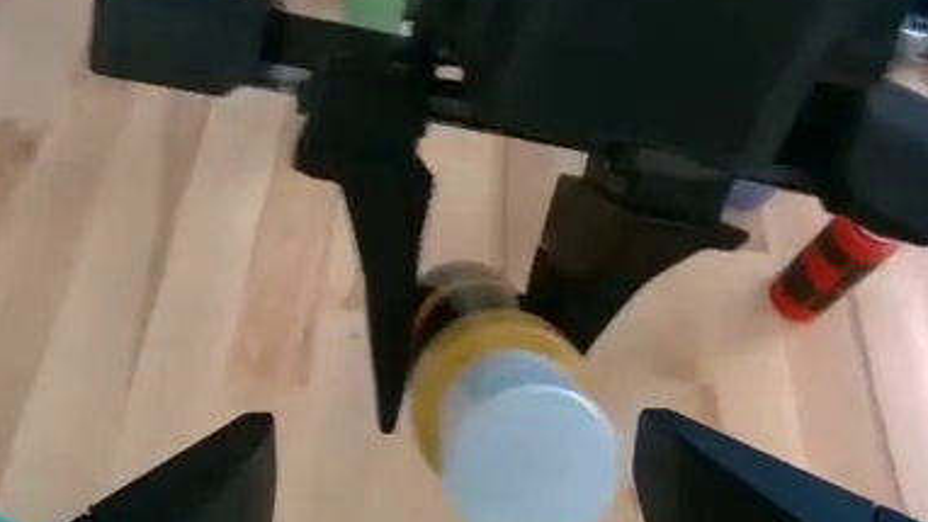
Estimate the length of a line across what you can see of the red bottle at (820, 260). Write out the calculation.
Physical span ≈ 3.2 cm
Edges: (805, 245), (848, 288)
Apparent span = √((848 − 805)² + (288 − 245)²) = 61 px
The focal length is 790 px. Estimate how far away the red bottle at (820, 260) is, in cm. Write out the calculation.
Depth = focal length × physical span / apparent span = 790 × 3.2 / 61 = 41.4 cm
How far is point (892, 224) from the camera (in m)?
0.167
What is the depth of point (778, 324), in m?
0.456
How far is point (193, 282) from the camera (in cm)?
42.7
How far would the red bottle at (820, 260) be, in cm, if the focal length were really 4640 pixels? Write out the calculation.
Depth = focal length × physical span / apparent span = 4640 × 3.2 / 61 = 243.4 cm
